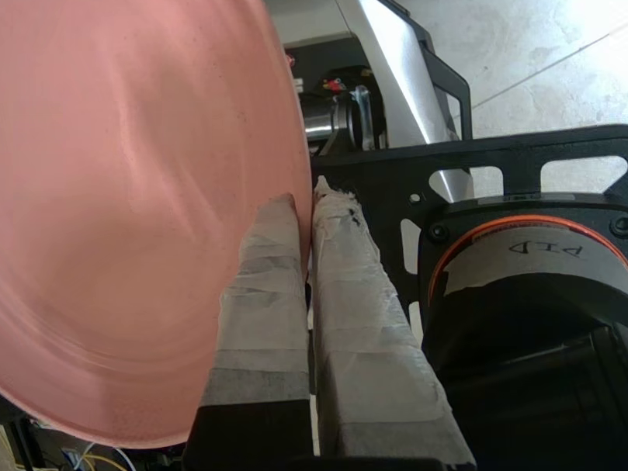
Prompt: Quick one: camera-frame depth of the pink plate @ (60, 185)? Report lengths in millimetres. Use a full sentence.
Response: The pink plate @ (60, 185) appears at a camera distance of 198mm.

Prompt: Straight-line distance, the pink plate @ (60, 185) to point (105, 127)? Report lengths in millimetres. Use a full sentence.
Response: In the real scene, the pink plate @ (60, 185) and point (105, 127) are separated by 34mm, point to point.

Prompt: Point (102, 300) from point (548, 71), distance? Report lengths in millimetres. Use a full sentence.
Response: Between point (102, 300) and point (548, 71), the distance is 924mm.

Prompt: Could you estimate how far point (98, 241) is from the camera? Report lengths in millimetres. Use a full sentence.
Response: The photo places point (98, 241) at a depth of 203mm.

